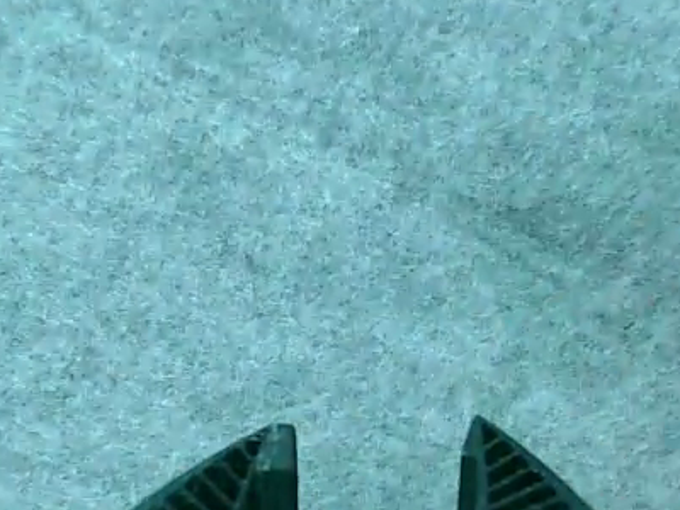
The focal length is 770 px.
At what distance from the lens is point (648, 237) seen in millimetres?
185

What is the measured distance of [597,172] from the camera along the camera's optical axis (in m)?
0.183

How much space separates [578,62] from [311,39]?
6.0cm

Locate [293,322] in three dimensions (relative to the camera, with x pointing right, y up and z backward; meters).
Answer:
(-0.012, -0.017, -0.190)

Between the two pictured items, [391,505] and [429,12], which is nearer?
[429,12]

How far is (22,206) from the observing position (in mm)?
187

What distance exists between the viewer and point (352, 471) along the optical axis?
0.647 ft

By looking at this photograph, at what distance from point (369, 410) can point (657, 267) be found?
0.253ft

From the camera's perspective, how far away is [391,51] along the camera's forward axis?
7.03 inches

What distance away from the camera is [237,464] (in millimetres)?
122

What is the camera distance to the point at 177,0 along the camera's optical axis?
17.8 cm

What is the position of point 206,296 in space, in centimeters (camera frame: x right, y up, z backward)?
(-3.3, -1.0, -18.9)

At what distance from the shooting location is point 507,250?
0.186m

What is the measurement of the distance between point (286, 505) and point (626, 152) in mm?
115

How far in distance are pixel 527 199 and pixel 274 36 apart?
6.9 cm

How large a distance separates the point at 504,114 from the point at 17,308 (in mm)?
127

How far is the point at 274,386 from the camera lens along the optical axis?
0.193m

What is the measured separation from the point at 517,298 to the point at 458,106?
0.157ft

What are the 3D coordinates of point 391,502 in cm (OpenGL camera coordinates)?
(1.4, -6.4, -19.8)
